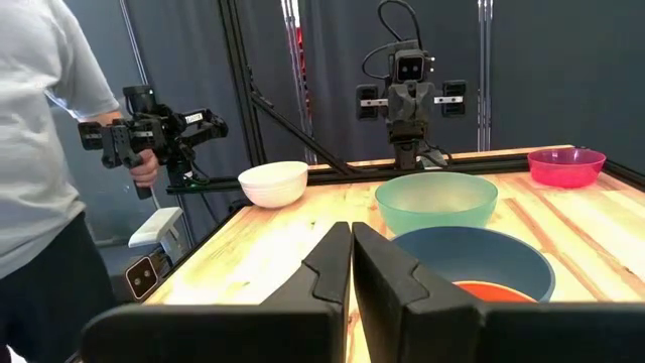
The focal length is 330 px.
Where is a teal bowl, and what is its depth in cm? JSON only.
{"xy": [426, 200], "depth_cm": 55.0}
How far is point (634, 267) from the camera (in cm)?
36.2
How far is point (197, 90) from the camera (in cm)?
173.3
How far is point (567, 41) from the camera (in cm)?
133.6
